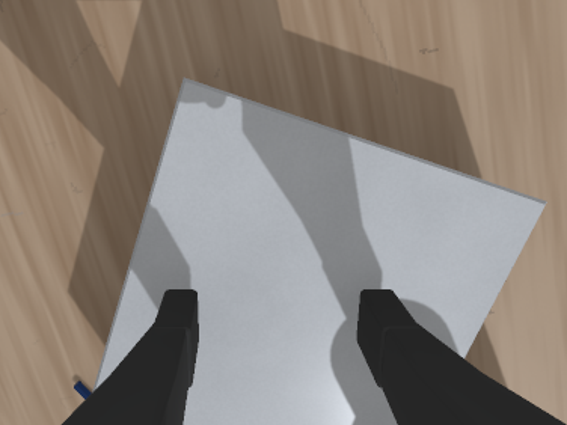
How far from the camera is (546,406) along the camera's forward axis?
0.165 meters

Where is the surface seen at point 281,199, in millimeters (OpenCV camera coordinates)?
(-2, -3, 106)

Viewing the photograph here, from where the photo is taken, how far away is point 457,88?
13.4 cm

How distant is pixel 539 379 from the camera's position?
162 millimetres

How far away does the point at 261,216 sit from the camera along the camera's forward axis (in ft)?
0.351

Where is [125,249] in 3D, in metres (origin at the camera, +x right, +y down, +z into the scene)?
(-0.053, 0.012, 0.137)

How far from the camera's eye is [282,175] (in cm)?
10.5

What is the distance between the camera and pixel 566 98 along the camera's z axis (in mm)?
138

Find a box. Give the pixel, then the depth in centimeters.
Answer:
[299, 279], 11.2 centimeters

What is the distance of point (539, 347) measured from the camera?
15.9 cm

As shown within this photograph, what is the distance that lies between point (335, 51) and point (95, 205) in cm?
8.7

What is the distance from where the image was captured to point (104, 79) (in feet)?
0.403
